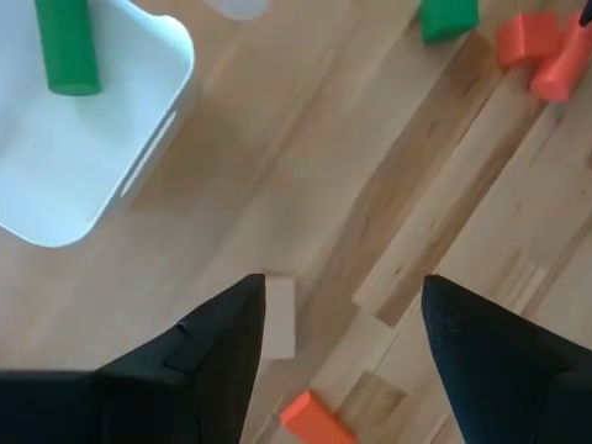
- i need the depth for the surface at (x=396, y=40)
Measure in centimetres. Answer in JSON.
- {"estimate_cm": 30.3}
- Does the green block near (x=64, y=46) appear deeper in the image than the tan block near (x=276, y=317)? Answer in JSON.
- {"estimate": false}
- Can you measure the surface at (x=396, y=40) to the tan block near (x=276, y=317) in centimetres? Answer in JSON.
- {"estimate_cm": 23.1}
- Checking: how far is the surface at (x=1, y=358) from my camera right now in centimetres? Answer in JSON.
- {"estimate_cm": 29.1}
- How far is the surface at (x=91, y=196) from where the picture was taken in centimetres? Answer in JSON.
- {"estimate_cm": 28.6}
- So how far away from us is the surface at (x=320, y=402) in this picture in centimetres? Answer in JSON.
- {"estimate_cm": 31.5}
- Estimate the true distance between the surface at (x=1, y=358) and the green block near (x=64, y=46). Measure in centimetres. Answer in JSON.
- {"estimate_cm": 22.0}
